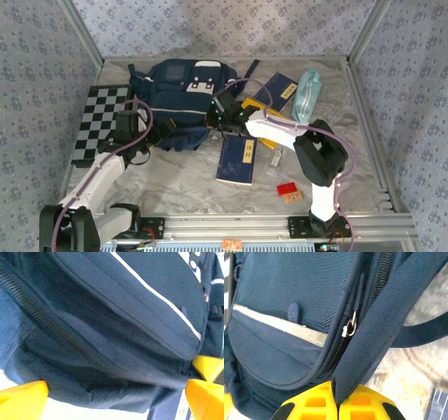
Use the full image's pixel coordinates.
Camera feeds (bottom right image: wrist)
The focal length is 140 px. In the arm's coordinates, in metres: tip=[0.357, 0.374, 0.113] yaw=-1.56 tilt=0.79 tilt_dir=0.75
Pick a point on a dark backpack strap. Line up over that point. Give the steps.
Dark backpack strap: pixel (378, 322)
Spot straight below the gripper: (378, 370)
Gap right in the image ~ 0.034 m
Gap up in the image ~ 0.039 m
Image right, in the arm's axes = (cos(yaw), sin(yaw)) = (cos(-1.56), sin(-1.56)) = (0.011, -1.000)
Image up, in the arm's axes = (-sin(yaw), cos(yaw)) = (1.000, 0.011)
Move = gap right * image right + gap up * image up = 0.034 * (0.011, -1.000) + 0.039 * (1.000, 0.011) = (0.039, -0.034) m
Goal = tip + move = (0.357, 0.374) + (0.039, -0.034) = (0.396, 0.340) m
Distance to move = sqrt(0.039**2 + (-0.034)**2) = 0.052 m
Lined up to begin with (within 0.02 m)? 0.052 >= 0.02, so no
